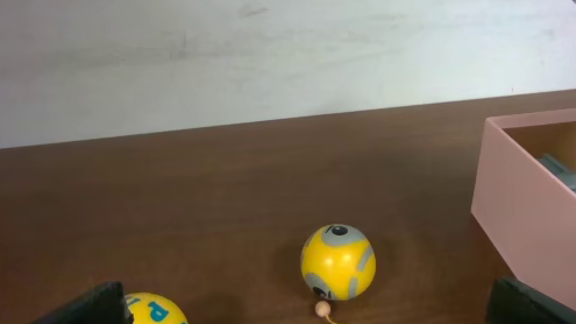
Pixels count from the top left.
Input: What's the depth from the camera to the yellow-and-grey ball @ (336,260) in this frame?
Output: The yellow-and-grey ball @ (336,260) is at a depth of 26.4 cm.
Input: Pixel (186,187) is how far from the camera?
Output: The camera is separated from pixel (186,187) by 47.6 cm.
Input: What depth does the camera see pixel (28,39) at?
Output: Pixel (28,39) has a depth from the camera of 56.8 cm.
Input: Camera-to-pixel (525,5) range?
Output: Pixel (525,5) lies at roughly 54.0 cm from the camera.
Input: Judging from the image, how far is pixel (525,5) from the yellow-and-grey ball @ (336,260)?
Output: The Euclidean distance from pixel (525,5) to the yellow-and-grey ball @ (336,260) measures 52.1 cm.
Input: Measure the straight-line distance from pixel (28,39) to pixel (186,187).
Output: The distance from pixel (28,39) to pixel (186,187) is 33.8 cm.
